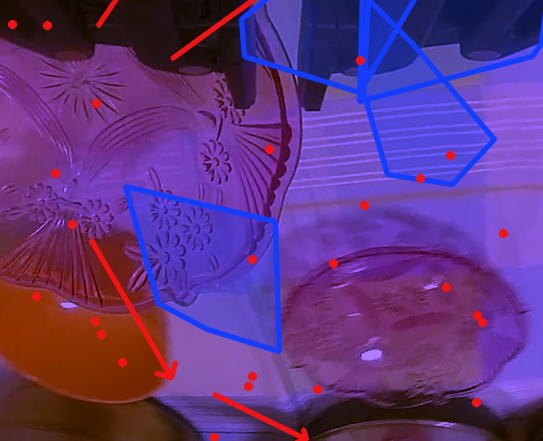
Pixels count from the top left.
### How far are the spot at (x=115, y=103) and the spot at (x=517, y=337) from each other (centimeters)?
31.8 cm

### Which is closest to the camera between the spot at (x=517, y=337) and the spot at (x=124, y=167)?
the spot at (x=124, y=167)

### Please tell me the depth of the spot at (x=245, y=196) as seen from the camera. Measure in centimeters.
20.2 cm

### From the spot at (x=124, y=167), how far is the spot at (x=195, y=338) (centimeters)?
28.0 cm

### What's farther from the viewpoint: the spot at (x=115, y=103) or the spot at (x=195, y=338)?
the spot at (x=195, y=338)

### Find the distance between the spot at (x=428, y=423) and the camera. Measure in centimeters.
47.4 cm

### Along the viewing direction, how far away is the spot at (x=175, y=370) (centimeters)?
52.2 cm

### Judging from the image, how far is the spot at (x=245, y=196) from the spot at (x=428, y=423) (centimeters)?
36.4 cm

